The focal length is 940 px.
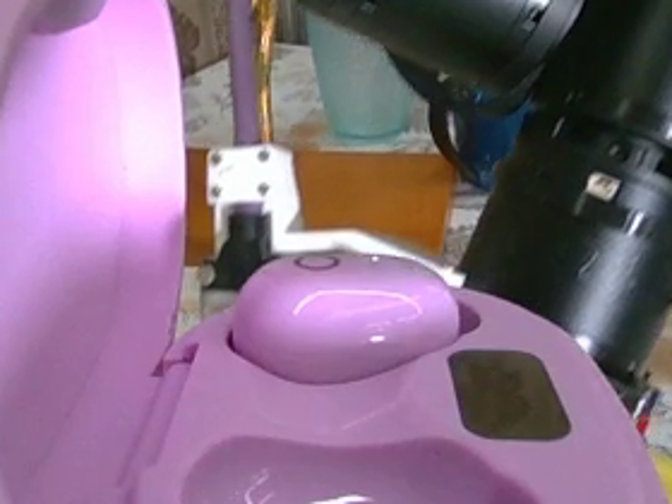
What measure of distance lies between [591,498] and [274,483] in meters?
0.022

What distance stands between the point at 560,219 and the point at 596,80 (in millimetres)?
36

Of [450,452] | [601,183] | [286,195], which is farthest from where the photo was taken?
[286,195]

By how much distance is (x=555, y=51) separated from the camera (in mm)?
239

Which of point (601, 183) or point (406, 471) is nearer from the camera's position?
point (406, 471)

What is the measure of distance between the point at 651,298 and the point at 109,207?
0.569 feet

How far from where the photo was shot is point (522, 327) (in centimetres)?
8.8

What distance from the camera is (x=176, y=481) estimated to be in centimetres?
6.5

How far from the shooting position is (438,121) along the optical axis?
53.3cm

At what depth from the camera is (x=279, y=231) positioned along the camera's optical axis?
0.256 m

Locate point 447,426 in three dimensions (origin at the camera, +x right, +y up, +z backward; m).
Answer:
(0.008, -0.013, -0.071)

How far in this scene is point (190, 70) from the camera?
0.833m

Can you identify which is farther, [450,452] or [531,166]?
[531,166]

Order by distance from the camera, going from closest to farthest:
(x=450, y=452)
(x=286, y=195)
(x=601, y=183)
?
(x=450, y=452), (x=601, y=183), (x=286, y=195)

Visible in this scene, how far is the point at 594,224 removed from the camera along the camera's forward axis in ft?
0.750

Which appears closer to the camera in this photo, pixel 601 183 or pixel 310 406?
pixel 310 406

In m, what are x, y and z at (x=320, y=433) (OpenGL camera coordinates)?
(-0.001, -0.013, -0.072)

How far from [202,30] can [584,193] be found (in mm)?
659

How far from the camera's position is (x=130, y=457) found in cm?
7.1

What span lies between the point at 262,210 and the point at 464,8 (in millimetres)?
79

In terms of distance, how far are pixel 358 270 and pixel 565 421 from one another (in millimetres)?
24

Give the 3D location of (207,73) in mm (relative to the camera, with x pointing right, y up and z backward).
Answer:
(-111, 156, -808)

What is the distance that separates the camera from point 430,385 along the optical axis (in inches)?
3.02
